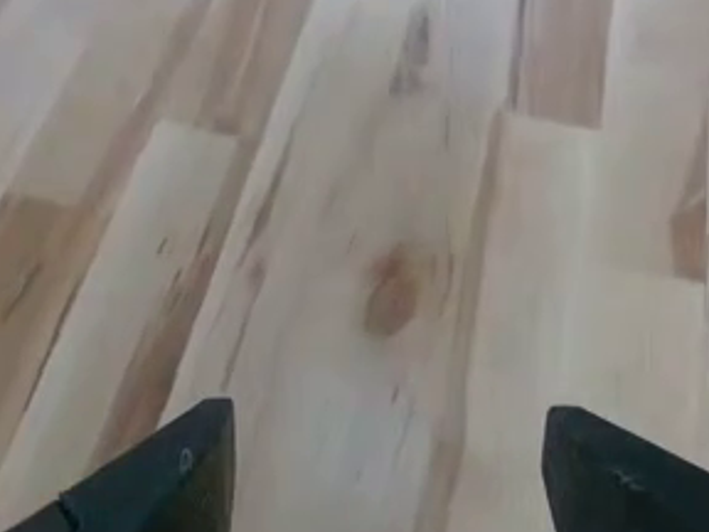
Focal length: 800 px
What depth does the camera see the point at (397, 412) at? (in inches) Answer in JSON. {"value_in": 10.6}
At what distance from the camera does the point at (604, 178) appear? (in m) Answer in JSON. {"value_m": 0.327}
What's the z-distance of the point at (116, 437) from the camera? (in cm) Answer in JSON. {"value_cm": 25.7}
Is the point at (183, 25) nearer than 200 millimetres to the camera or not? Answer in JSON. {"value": false}
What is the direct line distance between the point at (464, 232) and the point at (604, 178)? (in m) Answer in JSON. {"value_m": 0.065}
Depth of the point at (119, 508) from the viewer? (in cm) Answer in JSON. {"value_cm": 7.1}
